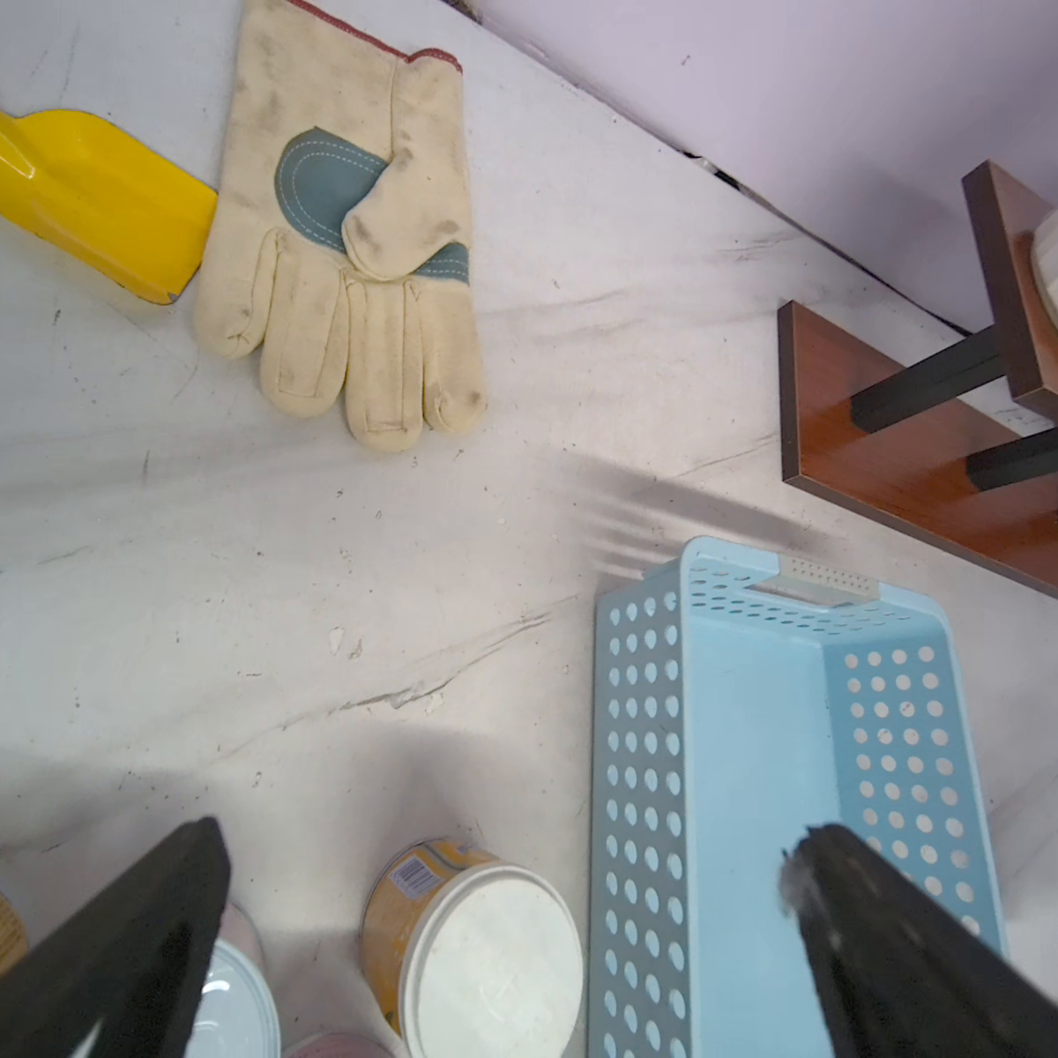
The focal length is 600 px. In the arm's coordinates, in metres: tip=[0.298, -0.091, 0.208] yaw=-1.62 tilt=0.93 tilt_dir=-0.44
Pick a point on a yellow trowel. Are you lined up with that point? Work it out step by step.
Yellow trowel: at (89, 192)
Where the gripper would land if lowered vertically: (316, 799)
Gap right in the image ~ -0.129 m
Gap up in the image ~ 0.238 m
Image right, in the arm's axes = (cos(yaw), sin(yaw)) = (cos(-1.62), sin(-1.62)) = (-0.049, -0.999)
Image up, in the arm's axes = (-sin(yaw), cos(yaw)) = (0.999, -0.049)
Move = gap right * image right + gap up * image up = -0.129 * (-0.049, -0.999) + 0.238 * (0.999, -0.049) = (0.244, 0.117) m
Target = tip + move = (0.298, -0.091) + (0.244, 0.117) = (0.542, 0.026) m
Distance to move = sqrt(0.244**2 + 0.117**2) = 0.271 m
Lined up (within 0.02 m)? 0.271 >= 0.02, so no
